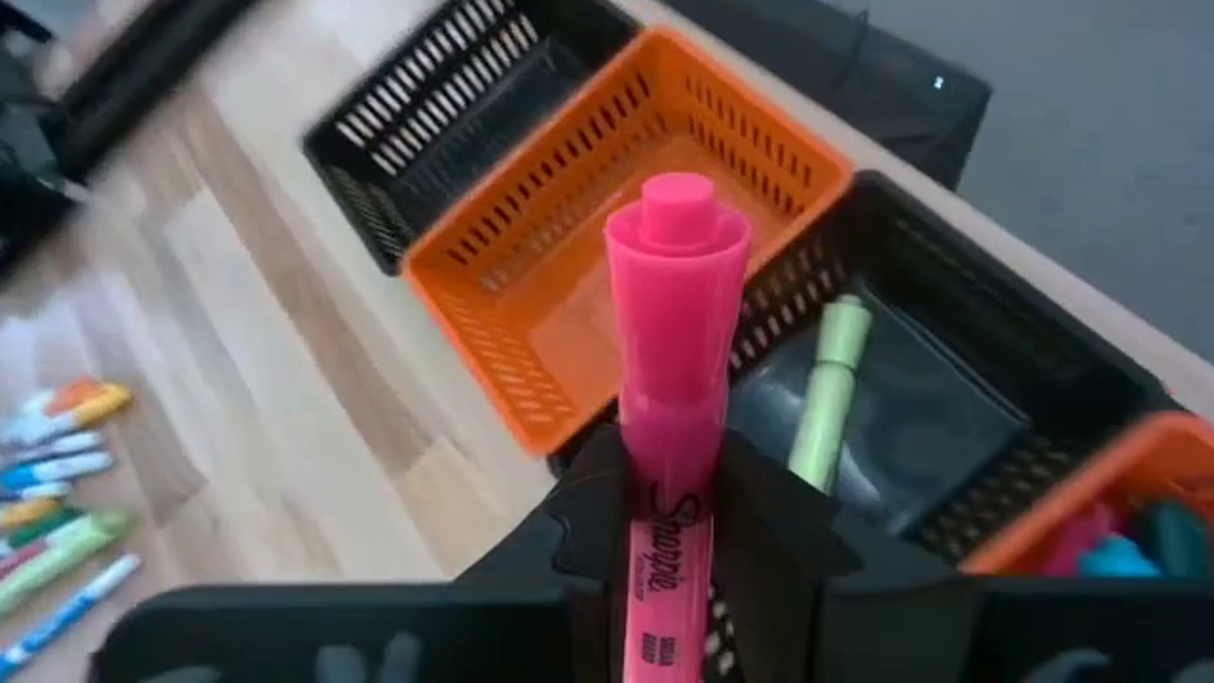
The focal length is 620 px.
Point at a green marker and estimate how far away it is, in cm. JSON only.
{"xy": [824, 395], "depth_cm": 23.3}
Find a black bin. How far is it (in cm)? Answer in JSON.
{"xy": [949, 410], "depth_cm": 22.9}
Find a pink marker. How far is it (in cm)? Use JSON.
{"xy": [668, 361], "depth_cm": 8.2}
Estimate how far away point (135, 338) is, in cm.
39.5
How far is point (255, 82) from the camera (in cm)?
43.0
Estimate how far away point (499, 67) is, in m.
0.346
